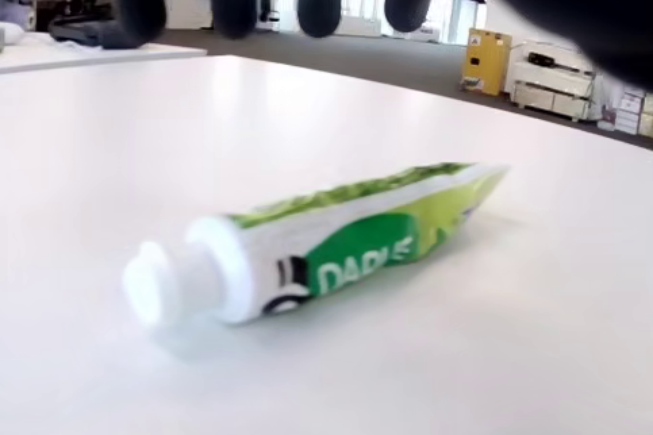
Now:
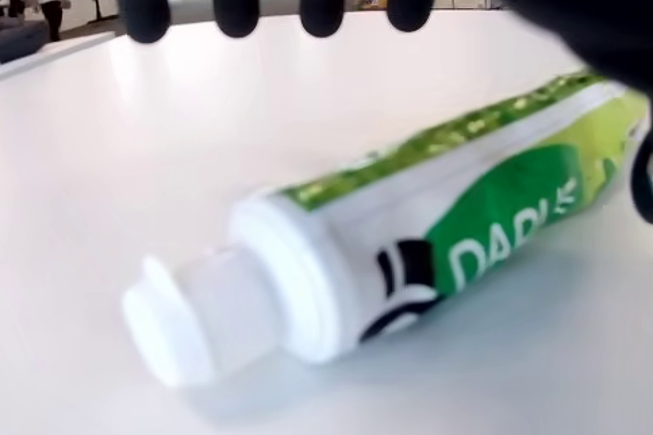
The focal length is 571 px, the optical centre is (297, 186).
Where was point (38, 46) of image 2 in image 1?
[140, 42]
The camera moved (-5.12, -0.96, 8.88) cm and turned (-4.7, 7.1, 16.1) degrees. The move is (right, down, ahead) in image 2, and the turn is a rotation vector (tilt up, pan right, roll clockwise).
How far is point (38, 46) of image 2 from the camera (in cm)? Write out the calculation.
Match in image 1: (140, 42)
Lens distortion: too large to triangulate
Depth by eye ≈ 61.3 cm
